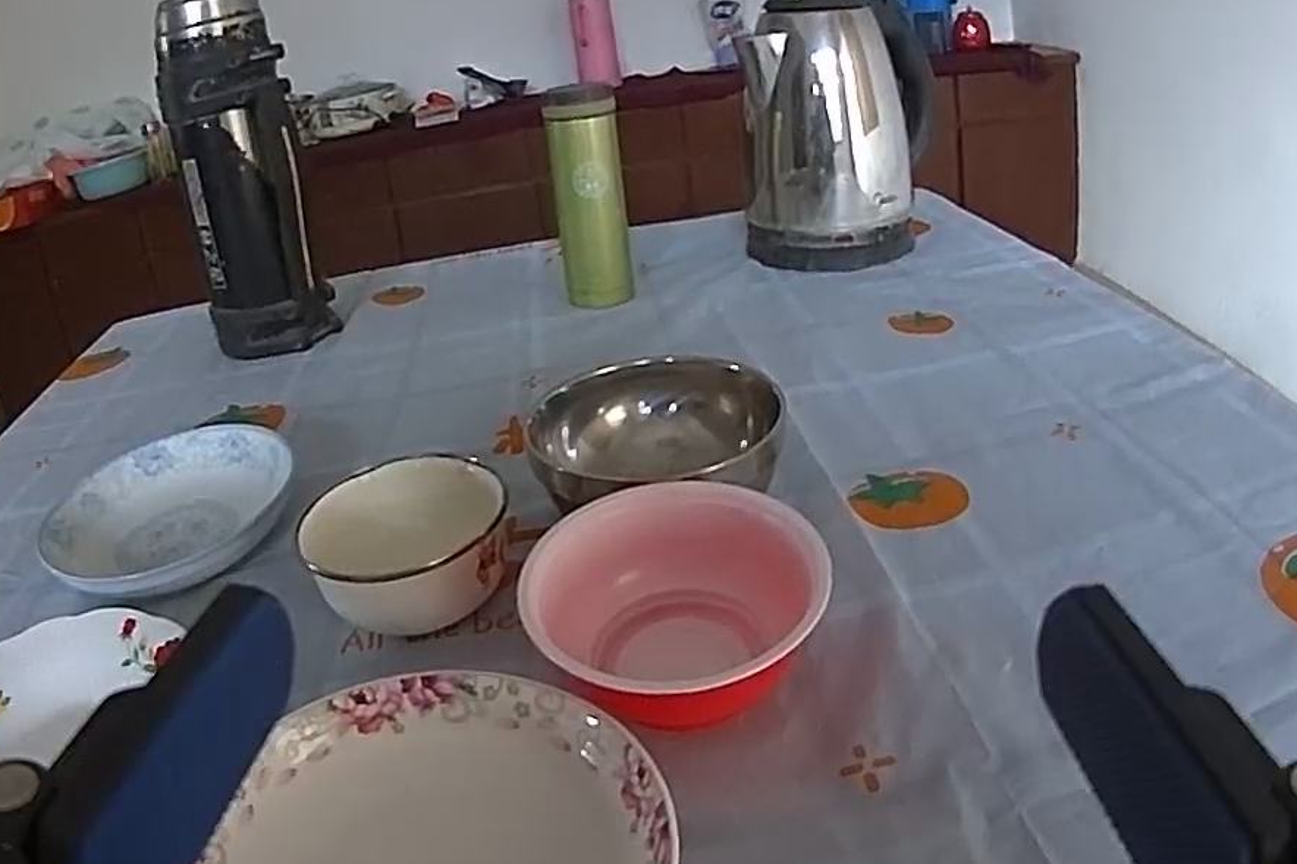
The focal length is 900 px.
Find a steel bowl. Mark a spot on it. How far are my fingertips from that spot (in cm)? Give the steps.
Where the fingertips would meet: at (667, 586), depth ≈ 12.9 cm
Steel bowl: at (674, 417), depth ≈ 47.4 cm
Ahead = object depth - fingertip depth = 47.4 - 12.9 = 34.5 cm
Right of the fingertips ≈ 0.6 cm
Down from the fingertips ≈ 0.5 cm
Straight-line distance = √(ahead² + right² + down²) = √(34.5² + 0.6² + 0.5²) = 34.5 cm
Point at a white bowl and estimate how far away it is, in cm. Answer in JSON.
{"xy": [176, 509], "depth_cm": 50.9}
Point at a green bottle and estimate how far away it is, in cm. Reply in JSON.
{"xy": [584, 144], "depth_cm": 72.4}
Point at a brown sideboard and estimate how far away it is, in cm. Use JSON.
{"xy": [389, 198], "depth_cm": 242.0}
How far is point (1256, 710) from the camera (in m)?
0.269
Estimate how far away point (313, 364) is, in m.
0.726
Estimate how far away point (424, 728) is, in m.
0.315
